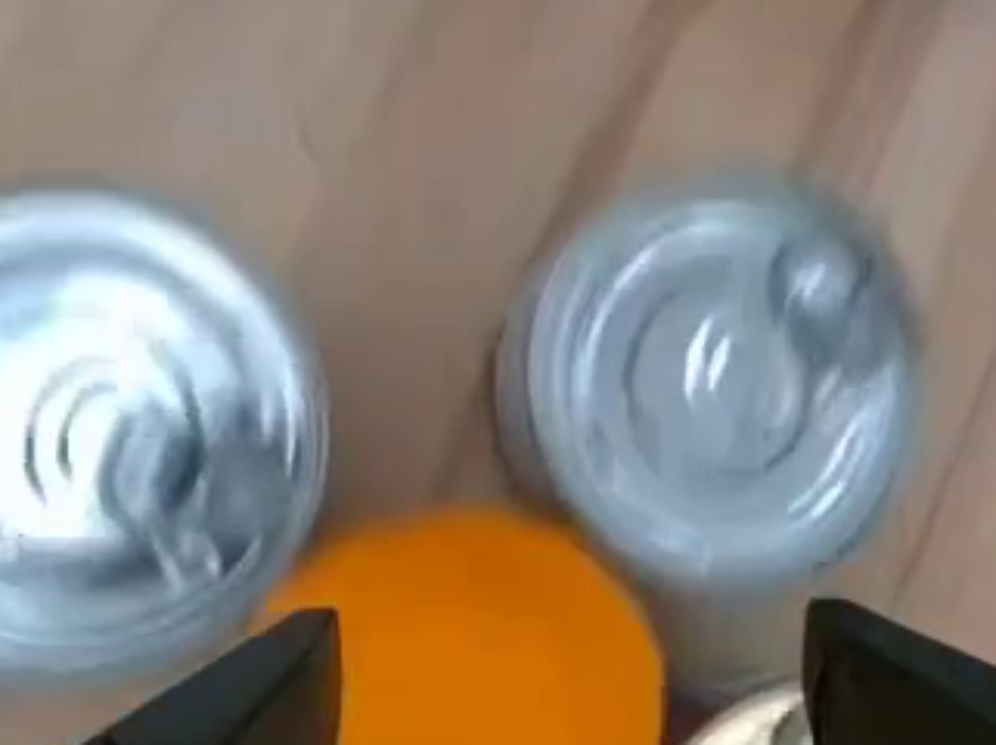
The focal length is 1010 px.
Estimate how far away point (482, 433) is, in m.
0.218
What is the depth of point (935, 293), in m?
0.247
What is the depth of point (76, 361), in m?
0.166
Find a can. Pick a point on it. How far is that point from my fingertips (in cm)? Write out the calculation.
Where the fingertips would meet: at (567, 637), depth ≈ 11.0 cm
Can: at (63, 420), depth ≈ 16.5 cm
Forward = object depth - fingertip depth = 16.5 - 11.0 = 5.5 cm
Right of the fingertips ≈ -7.8 cm
Down from the fingertips ≈ -2.6 cm
Total distance = √(forward² + right² + down²) = √(5.5² + (-7.8)² + (-2.6)²) = 9.9 cm
